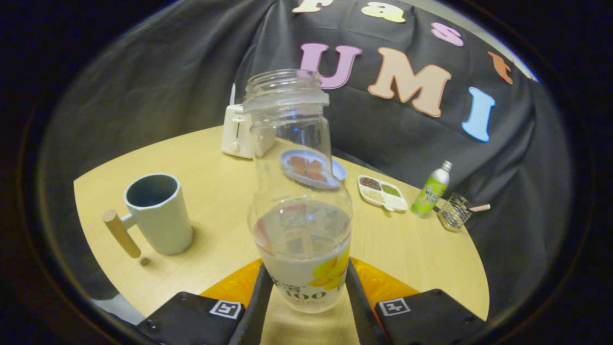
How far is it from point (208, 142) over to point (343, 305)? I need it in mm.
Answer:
679 mm.
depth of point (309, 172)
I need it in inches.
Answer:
3.3 in.
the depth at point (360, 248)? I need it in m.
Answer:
0.306 m.
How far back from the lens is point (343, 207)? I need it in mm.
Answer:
93 mm.
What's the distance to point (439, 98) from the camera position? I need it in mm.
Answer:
542 mm.
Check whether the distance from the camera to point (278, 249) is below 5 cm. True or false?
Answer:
False.
